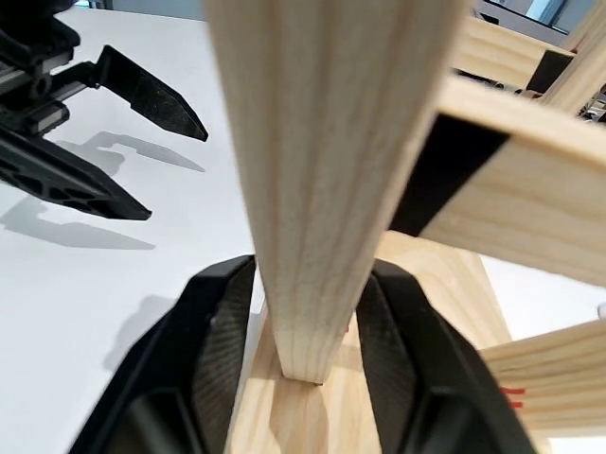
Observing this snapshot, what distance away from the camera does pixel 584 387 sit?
97mm

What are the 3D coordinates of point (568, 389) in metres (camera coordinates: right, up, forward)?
(0.095, -0.052, 0.101)

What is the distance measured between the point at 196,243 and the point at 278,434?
12.6cm

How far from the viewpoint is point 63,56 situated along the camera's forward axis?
147mm

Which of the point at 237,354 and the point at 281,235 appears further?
the point at 237,354

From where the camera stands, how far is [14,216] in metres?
0.175

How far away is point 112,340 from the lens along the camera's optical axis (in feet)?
0.463

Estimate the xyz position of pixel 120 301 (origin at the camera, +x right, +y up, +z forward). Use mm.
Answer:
(-98, -31, 156)

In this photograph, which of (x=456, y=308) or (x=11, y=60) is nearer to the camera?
(x=11, y=60)

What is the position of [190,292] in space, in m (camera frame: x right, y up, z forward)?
(-0.027, -0.012, 0.070)

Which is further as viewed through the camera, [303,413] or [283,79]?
[303,413]

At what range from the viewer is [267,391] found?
128mm

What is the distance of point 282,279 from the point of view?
6.6 centimetres

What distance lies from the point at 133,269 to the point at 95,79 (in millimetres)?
131

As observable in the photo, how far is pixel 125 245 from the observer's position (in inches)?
7.10

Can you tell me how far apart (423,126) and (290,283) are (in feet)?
0.140

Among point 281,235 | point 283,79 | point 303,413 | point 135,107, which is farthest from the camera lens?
point 135,107

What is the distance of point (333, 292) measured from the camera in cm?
6.7

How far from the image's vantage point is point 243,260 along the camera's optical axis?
8.7 centimetres

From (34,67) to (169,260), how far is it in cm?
11.3

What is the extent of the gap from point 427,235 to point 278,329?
0.184 ft

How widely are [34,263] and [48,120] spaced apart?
7.8cm

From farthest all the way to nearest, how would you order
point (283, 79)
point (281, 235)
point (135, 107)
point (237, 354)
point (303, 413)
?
point (135, 107), point (303, 413), point (237, 354), point (281, 235), point (283, 79)
